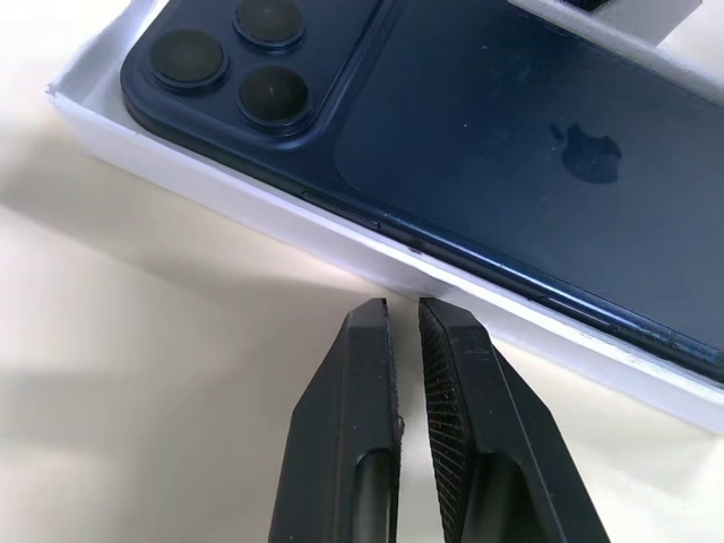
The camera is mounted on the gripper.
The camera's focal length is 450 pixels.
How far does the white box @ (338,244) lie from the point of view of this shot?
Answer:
Maybe 9.4 cm.
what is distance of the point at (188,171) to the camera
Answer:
Depth: 9.1 cm.
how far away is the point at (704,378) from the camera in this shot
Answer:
Approximately 9.3 cm.
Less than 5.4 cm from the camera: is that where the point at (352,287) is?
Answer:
No
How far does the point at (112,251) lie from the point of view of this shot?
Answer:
That's 10.0 cm.
